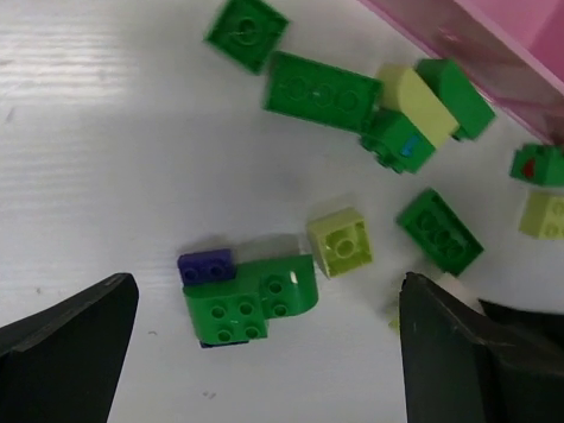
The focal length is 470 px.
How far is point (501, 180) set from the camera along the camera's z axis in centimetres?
32.6

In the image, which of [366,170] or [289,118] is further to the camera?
[366,170]

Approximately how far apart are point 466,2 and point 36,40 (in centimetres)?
20.1

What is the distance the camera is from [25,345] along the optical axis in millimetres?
81

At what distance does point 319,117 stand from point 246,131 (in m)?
0.043

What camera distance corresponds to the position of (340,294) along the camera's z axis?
31.9cm

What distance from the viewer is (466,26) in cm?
22.5

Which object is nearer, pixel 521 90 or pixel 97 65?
pixel 97 65

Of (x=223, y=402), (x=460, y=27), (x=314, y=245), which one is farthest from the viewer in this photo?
(x=223, y=402)

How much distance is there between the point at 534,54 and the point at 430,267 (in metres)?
0.150

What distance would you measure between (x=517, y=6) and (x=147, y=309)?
29.1 centimetres

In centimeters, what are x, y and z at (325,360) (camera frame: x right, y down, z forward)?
(3.2, 10.8, 33.3)

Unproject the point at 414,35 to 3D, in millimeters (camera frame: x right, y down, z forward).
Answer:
(77, -102, 276)

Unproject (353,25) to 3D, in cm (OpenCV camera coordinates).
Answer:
(4.0, -10.4, 26.8)

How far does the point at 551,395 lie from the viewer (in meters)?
0.058

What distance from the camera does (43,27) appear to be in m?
0.228

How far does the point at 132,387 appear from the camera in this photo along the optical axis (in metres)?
0.298

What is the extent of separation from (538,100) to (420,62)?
67mm

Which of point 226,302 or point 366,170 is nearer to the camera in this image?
point 226,302

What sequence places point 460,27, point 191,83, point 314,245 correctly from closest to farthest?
point 460,27 < point 191,83 < point 314,245

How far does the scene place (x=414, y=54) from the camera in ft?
0.927

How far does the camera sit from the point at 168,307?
0.288 m
